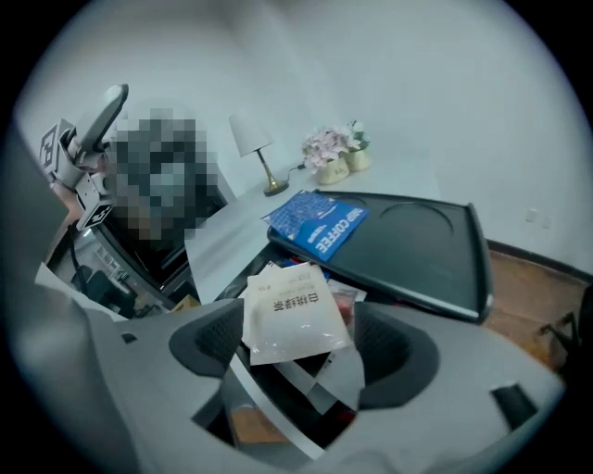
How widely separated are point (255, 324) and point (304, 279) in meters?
0.072

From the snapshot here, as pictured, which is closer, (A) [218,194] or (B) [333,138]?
(B) [333,138]

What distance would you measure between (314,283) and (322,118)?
1.071 metres

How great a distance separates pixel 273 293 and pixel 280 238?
0.075m

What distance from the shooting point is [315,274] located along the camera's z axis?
0.522 ft

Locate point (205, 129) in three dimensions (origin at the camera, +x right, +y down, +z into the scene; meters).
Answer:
(-0.568, -0.640, 0.633)

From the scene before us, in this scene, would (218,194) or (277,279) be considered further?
(218,194)

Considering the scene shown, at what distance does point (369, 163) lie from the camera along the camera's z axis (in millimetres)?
483

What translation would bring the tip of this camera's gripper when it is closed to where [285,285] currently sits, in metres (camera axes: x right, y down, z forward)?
(-0.008, 0.005, 0.046)

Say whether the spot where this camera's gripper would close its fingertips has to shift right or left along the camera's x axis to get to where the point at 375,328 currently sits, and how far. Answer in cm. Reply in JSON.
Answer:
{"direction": "right", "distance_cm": 4.7}

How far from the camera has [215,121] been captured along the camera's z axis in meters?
0.659

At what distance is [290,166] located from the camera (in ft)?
3.460

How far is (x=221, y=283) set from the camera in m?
0.266

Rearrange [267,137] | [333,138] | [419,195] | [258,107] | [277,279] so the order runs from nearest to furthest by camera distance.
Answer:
[277,279] → [419,195] → [333,138] → [267,137] → [258,107]

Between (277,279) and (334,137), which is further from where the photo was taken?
(334,137)

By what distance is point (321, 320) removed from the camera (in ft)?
0.380

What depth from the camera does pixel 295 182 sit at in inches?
25.22

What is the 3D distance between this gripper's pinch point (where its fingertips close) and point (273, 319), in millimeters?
40

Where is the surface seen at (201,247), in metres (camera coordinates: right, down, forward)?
(-0.362, 0.050, 0.458)

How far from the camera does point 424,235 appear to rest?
0.365 feet

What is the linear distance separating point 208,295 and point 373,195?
36.1cm

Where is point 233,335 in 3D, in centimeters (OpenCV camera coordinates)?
(-4.0, 6.2, 6.9)

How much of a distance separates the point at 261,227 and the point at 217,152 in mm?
712

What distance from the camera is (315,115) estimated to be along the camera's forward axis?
29.35 inches

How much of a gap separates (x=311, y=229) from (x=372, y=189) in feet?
0.967

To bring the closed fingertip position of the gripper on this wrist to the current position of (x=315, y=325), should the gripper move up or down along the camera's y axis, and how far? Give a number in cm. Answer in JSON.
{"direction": "down", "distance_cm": 3.0}

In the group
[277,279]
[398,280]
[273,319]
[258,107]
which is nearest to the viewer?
[398,280]
